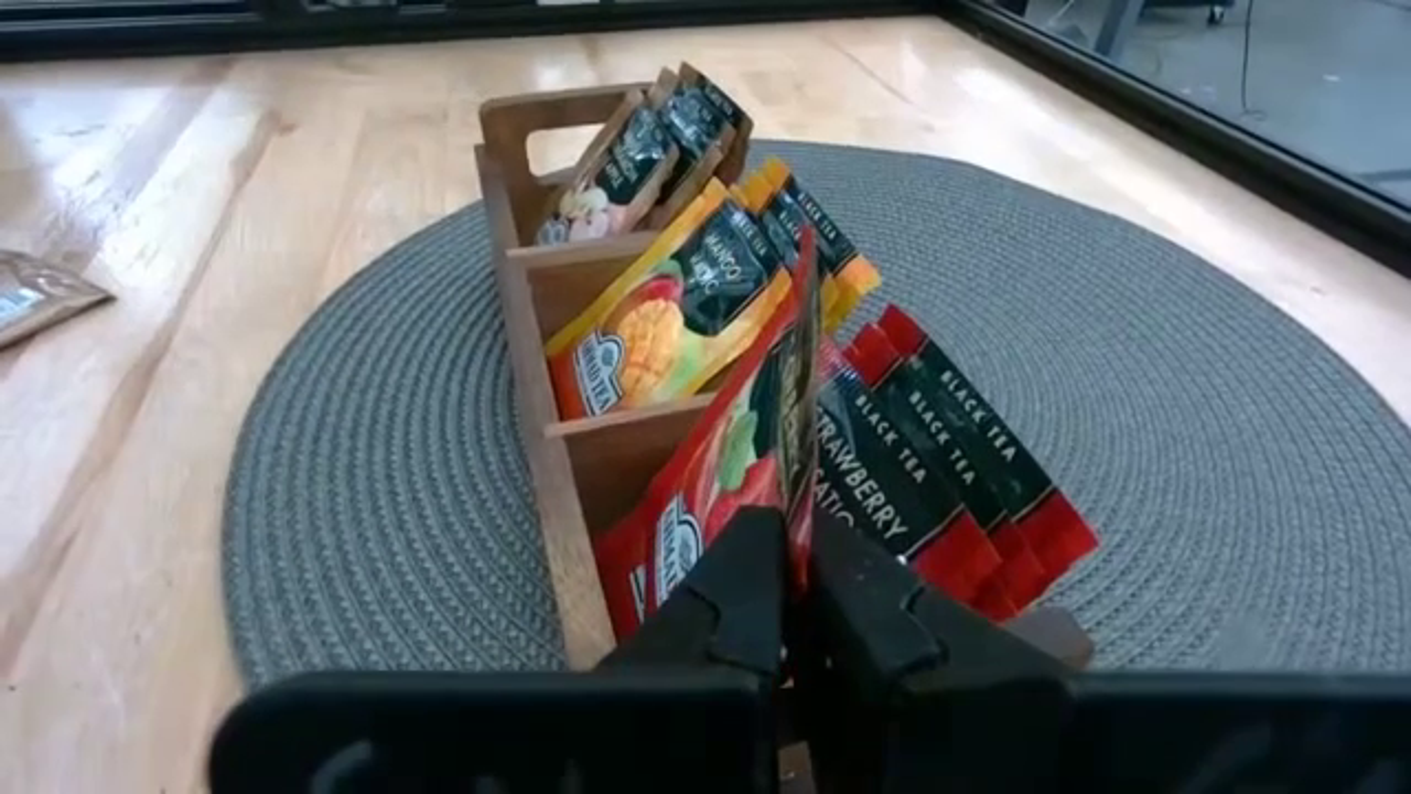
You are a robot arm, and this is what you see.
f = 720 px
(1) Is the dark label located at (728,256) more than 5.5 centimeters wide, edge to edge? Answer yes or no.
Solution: no
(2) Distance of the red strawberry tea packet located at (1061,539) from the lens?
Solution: Roughly 13 centimeters.
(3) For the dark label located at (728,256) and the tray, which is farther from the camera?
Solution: The dark label is more distant.
